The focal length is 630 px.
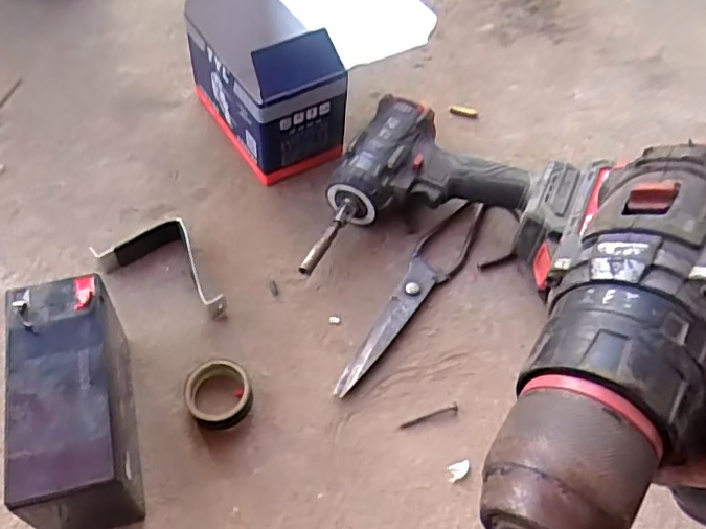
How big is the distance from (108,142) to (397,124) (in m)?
0.278

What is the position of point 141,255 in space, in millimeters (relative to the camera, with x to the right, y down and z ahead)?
(-181, -8, 526)

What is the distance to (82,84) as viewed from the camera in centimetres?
64.3

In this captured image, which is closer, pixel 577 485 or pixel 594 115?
pixel 577 485

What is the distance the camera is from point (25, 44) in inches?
25.95

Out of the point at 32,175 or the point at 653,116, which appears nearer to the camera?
the point at 32,175

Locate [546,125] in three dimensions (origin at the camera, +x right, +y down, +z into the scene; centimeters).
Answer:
(18.9, -13.6, 64.0)

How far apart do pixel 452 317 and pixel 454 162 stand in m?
0.134

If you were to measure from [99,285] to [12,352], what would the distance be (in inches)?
2.71

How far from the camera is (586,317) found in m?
0.188

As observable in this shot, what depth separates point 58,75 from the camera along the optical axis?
0.647 meters

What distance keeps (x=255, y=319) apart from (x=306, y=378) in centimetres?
6.5

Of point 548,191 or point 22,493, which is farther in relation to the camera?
point 548,191

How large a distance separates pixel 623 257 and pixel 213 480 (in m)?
0.342

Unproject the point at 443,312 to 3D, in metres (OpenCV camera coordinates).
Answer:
(0.075, 0.040, 0.532)

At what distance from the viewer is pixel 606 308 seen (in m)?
0.187

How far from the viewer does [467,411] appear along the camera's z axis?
0.484 metres

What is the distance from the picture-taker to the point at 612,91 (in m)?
0.659

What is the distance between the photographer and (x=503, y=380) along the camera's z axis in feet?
1.620

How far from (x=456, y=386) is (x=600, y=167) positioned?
20.8 cm

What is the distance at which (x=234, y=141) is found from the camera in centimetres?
60.1

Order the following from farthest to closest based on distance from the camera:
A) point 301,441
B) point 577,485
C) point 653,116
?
point 653,116 → point 301,441 → point 577,485

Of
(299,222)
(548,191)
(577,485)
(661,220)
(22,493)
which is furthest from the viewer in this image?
(299,222)
